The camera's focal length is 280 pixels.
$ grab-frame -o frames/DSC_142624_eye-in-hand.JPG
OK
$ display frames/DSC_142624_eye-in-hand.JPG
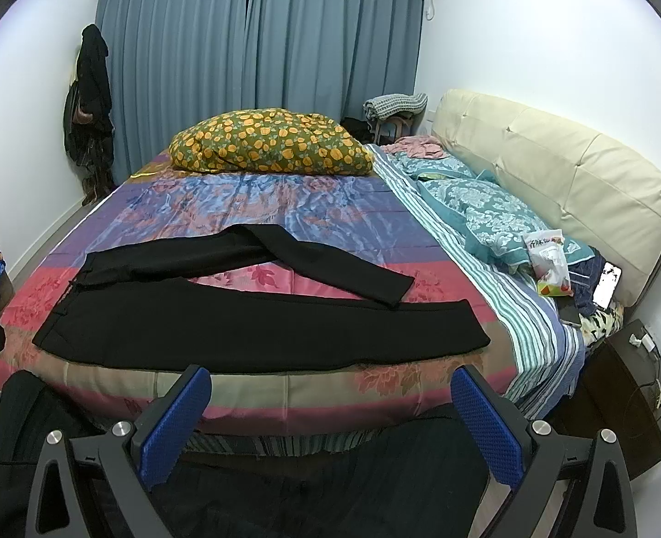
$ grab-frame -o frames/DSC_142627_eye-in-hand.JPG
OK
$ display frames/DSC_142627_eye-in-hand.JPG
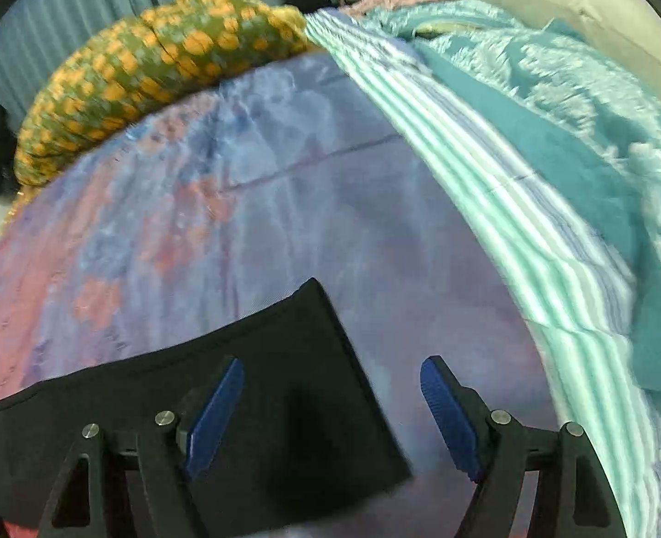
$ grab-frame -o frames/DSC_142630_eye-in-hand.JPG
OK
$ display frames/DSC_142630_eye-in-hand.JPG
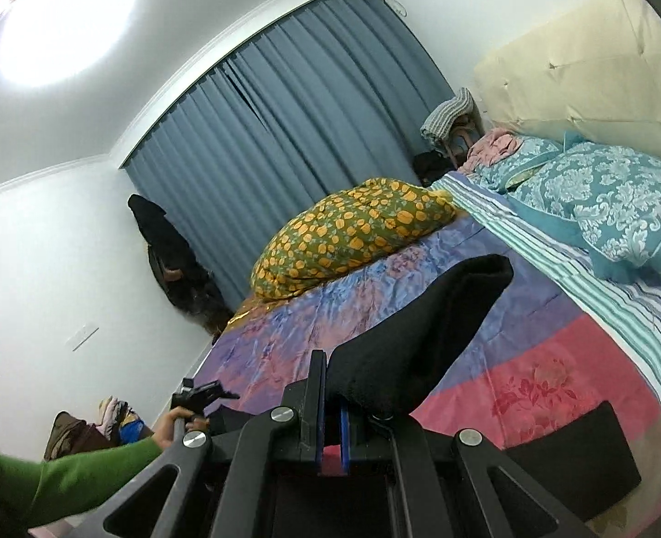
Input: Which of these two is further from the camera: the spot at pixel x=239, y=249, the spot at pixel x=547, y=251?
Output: The spot at pixel x=239, y=249
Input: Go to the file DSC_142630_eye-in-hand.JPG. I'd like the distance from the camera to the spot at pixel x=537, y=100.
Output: 29.0 inches
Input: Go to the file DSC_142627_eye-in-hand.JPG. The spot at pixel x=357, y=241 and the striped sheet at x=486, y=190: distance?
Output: 4.6 inches
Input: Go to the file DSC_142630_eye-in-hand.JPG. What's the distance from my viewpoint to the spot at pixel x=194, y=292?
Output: 101.5 inches
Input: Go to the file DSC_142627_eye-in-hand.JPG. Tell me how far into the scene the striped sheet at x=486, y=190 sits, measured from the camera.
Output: 7.7 inches
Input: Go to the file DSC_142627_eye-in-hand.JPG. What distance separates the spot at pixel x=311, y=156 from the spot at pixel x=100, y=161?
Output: 18.5 inches
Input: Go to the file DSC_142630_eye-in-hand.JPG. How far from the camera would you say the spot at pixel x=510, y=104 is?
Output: 37.9 inches
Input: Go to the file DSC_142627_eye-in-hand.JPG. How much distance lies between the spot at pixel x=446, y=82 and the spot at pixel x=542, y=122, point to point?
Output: 6.2 inches
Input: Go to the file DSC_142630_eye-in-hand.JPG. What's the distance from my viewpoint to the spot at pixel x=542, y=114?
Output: 29.6 inches
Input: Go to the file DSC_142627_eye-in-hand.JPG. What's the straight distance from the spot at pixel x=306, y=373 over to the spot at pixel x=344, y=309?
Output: 1.7 inches
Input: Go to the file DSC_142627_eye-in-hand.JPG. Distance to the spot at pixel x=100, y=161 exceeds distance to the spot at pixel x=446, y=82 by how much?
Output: 3.9 inches
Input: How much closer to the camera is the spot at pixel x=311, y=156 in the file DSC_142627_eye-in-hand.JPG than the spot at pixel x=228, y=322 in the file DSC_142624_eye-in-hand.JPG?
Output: 8.2 inches
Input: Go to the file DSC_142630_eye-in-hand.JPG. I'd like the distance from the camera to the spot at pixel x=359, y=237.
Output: 41.3 inches
